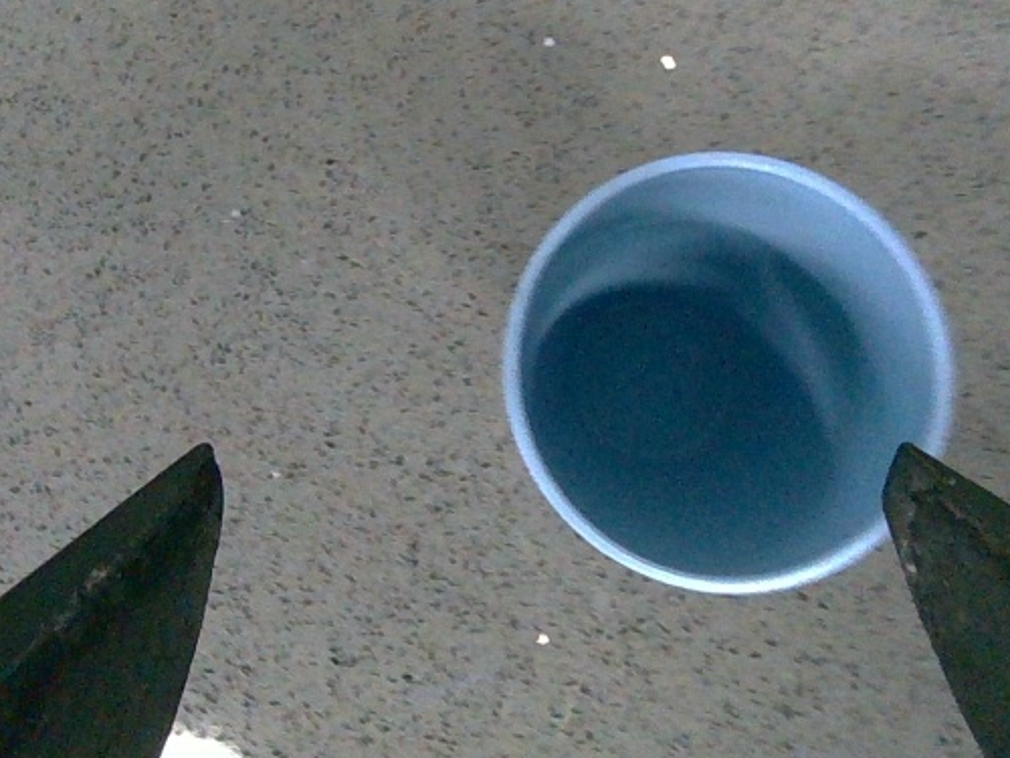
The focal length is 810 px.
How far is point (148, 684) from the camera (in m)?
0.082
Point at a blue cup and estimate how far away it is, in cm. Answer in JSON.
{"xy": [728, 352], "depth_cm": 23.7}
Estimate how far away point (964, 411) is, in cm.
23.0
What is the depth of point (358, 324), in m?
0.251
